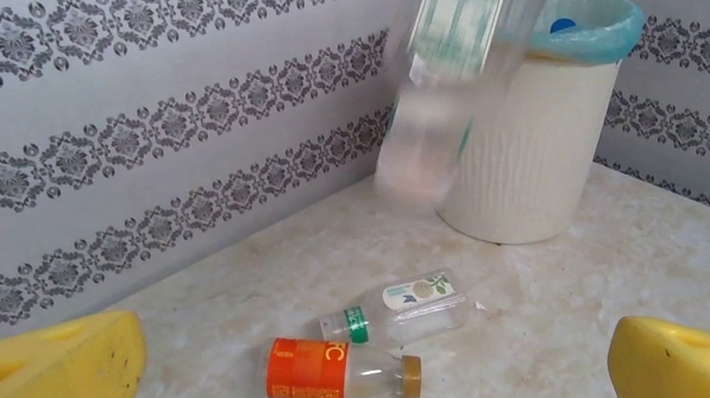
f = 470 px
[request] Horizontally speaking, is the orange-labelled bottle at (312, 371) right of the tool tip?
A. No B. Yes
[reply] A
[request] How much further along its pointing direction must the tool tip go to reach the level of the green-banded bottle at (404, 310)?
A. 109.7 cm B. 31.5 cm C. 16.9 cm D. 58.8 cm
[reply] B
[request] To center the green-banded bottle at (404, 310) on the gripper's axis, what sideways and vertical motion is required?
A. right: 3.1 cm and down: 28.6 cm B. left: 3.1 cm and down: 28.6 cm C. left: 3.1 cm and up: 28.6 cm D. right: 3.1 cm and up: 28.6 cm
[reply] A
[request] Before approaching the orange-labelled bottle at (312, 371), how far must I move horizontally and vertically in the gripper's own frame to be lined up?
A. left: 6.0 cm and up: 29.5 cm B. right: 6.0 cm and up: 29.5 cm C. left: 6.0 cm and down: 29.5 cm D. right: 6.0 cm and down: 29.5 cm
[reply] C
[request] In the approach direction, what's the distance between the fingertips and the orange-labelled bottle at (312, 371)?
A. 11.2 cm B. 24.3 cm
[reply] B
